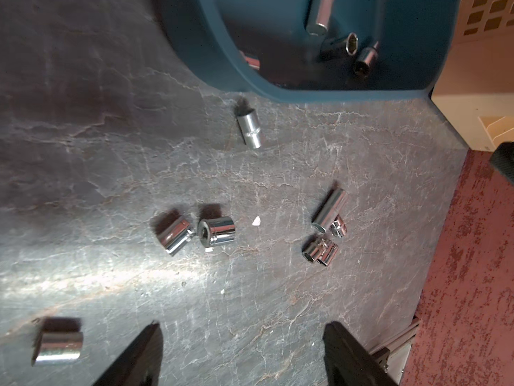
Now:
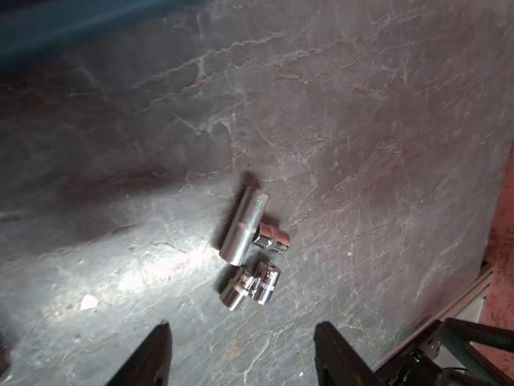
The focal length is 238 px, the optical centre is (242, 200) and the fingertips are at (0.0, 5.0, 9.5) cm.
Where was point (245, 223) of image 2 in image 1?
[335, 208]
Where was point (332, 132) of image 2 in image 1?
[371, 177]
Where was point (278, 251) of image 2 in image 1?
[338, 236]
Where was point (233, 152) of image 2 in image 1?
[334, 166]
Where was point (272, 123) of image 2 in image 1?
[352, 159]
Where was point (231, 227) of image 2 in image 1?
[323, 209]
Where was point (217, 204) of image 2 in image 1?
[319, 193]
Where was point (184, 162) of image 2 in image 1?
[317, 161]
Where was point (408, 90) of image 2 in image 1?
[405, 169]
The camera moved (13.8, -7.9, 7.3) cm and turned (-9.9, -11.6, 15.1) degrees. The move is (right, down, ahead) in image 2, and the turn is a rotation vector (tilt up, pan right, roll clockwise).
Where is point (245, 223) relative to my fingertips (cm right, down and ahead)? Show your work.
In image 1: (335, 208)
Lens distortion: small
Without the rotation = (335, 208) rotated by (9.9, 11.6, -15.1) degrees = (391, 131)
Shift in x = 391 − 245 = 146 px
Pixels from centre = 391 − 242 = 149 px
Depth = (focal length × move right − pixels from centre × move ahead) / shift = (238 × 13.8 − 149 × 7.3) / 146 = (3284.4 − 1087.7) / 146 = 2196.7 / 146 = 15.0 cm
Right of the camera = (x − centre x) × depth / focal length = (245 − 242) × 15.0 / 238 = 0.2 cm
Down from the camera = (y − centre y) × depth / focal length = (223 − 200) × 15.0 / 238 = 1.4 cm
From the fingertips = (right, down, depth) − fingertips = (0.2, 1.4, 15.0) − (0.0, 5.0, 9.5) = (0.2, -3.6, 5.5) cm
Between the fingers? no
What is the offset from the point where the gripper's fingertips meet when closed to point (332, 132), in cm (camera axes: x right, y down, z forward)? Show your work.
In image 1: (371, 177)
Lens distortion: small
Without the rotation = (371, 177) rotated by (9.9, 11.6, -15.1) degrees = (431, 81)
Shift in x = 431 − 332 = 99 px
Pixels from centre = 431 − 242 = 189 px
Depth = (focal length × move right − pixels from centre × move ahead) / shift = (238 × 13.8 − 189 × 7.3) / 99 = (3284.4 − 1379.7) / 99 = 1904.7 / 99 = 19.2 cm
Right of the camera ≈ 7.3 cm
Down from the camera ≈ -5.2 cm
From the fingertips = (right, down, depth) − fingertips = (7.3, -5.2, 19.2) − (0.0, 5.0, 9.5) = (7.3, -10.2, 9.7) cm
Between the fingers? no
